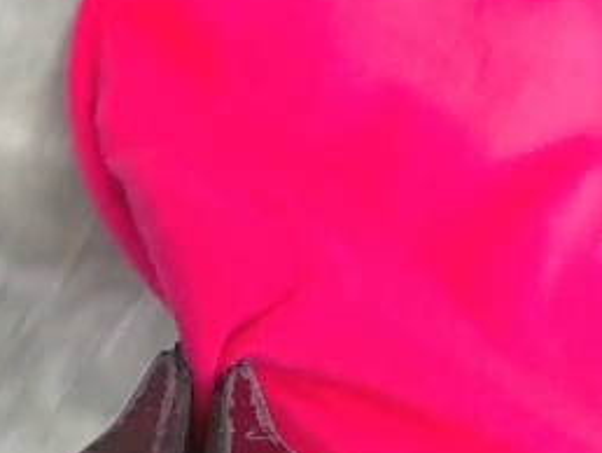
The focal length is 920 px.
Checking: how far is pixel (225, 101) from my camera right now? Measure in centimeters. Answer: approx. 26.8 centimeters
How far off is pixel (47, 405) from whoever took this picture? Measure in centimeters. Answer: approx. 28.5 centimeters
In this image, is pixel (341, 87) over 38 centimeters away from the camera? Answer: no
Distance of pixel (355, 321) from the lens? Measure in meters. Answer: approx. 0.241 meters
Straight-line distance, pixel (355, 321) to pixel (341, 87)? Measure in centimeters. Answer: approx. 8.6 centimeters
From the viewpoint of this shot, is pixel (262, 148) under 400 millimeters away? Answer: yes
